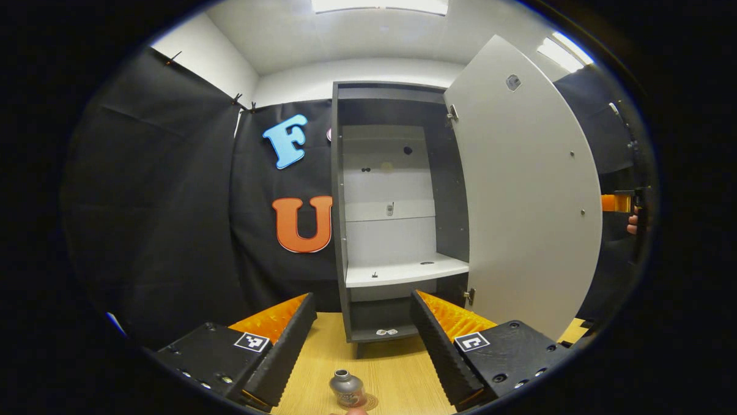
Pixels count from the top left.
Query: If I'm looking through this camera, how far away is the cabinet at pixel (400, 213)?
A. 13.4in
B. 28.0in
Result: B
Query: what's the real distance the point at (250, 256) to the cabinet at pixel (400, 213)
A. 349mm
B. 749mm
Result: B
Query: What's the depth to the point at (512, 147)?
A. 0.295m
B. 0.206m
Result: A
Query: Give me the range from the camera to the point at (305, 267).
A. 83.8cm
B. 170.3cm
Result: A
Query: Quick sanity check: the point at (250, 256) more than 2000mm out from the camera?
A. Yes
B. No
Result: B
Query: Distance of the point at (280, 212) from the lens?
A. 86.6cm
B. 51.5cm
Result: A
